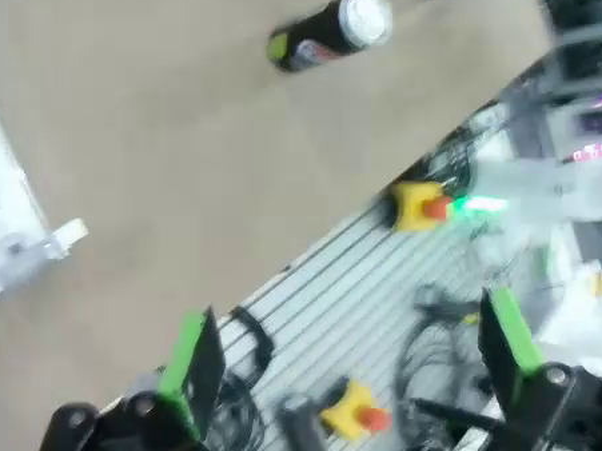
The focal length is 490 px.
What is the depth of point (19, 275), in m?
0.348
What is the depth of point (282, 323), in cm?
67.6
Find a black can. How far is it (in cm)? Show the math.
Location: (329, 35)
Opposite edges: (320, 11), (341, 57)
Apparent size = sqrt((341 - 320)^2 + (57 - 11)^2) = 51 px
True size ≈ 4.9 cm
Distance from the camera = focal length * true size / apparent size = 490 * 4.9 / 51 = 47.1 cm
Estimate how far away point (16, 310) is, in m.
0.351
